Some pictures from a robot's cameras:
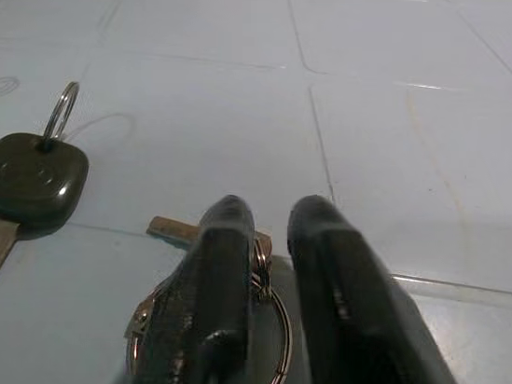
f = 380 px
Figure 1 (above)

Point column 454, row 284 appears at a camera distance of eleven centimetres.
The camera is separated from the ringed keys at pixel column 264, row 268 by eleven centimetres.
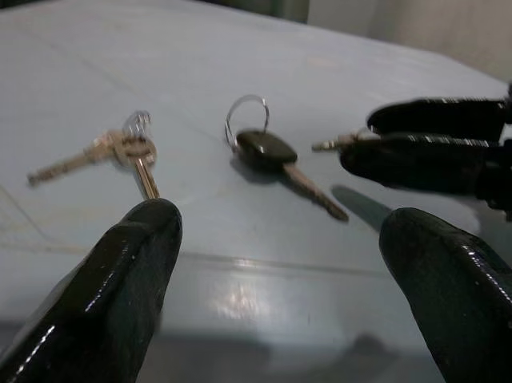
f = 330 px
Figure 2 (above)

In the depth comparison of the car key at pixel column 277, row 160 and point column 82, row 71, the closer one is the car key at pixel column 277, row 160.
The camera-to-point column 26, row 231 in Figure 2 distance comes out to twelve centimetres.
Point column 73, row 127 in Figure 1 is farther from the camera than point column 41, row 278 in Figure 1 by three centimetres.
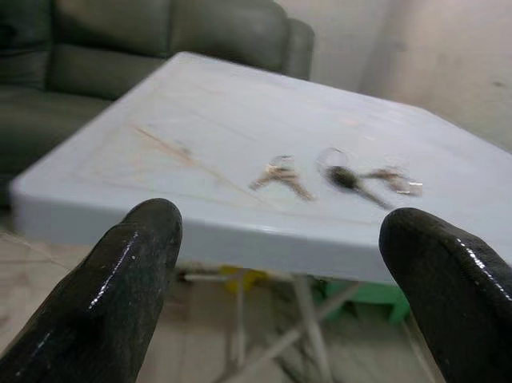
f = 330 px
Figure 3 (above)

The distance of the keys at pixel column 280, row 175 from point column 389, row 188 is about fourteen centimetres.
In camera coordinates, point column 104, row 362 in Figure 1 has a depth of nine centimetres.
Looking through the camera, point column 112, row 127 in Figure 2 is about nineteen centimetres away.
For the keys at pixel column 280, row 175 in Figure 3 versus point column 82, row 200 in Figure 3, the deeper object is the keys at pixel column 280, row 175 in Figure 3.
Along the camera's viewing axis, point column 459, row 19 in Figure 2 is ninety centimetres out.
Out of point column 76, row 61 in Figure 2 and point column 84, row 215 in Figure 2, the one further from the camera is point column 76, row 61 in Figure 2.
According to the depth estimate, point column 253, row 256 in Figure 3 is twenty-six centimetres from the camera.
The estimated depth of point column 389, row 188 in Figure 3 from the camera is thirty-eight centimetres.
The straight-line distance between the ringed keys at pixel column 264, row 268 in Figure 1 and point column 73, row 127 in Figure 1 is nine centimetres.
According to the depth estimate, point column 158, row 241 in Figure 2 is eight centimetres from the camera.
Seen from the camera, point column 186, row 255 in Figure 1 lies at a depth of eight centimetres.
